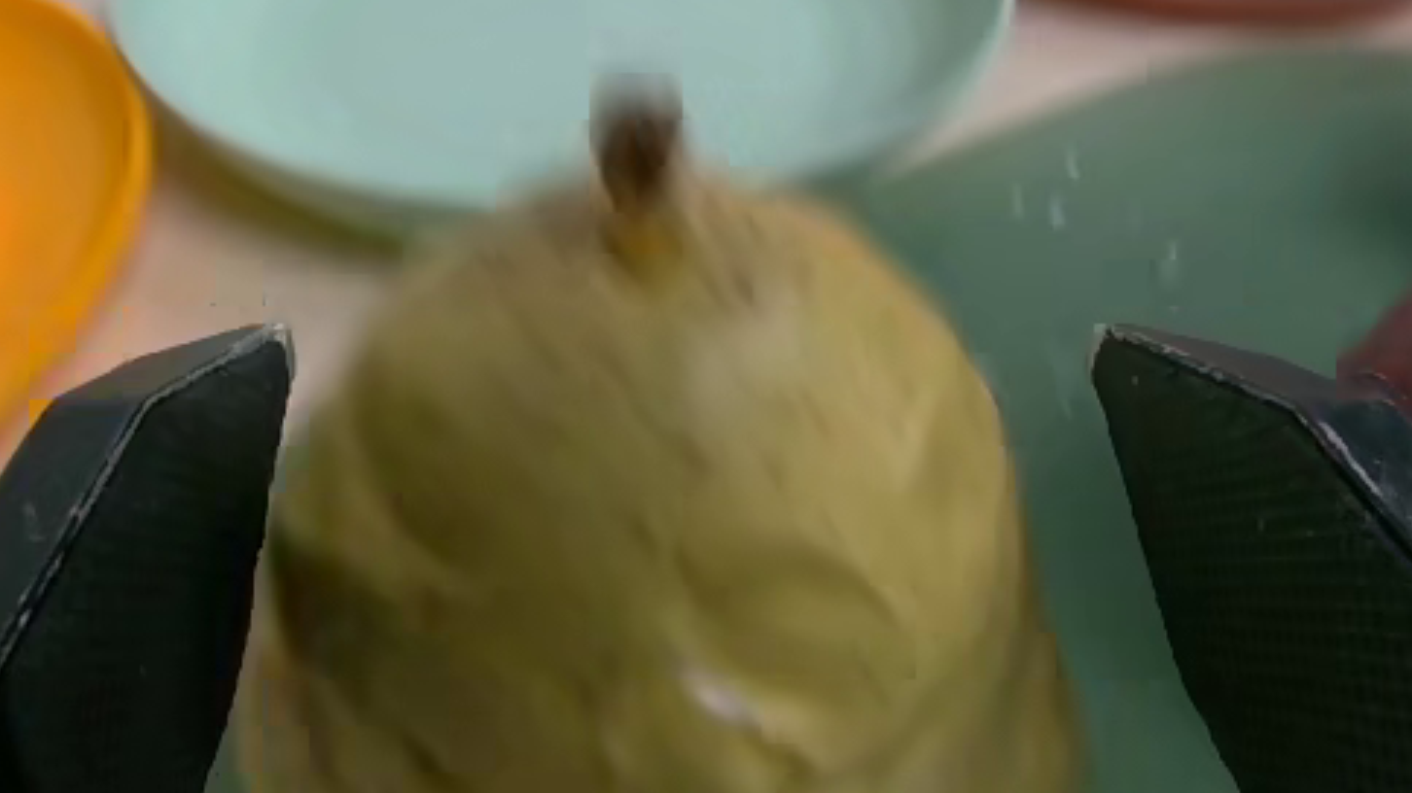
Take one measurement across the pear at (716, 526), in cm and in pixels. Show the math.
Real span ≈ 5.6 cm
Edges: (272, 526), (1022, 526)
Apparent span = 1022 - 272 = 750 px
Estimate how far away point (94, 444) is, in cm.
6.9
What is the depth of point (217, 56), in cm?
25.1
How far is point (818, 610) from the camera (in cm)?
7.2
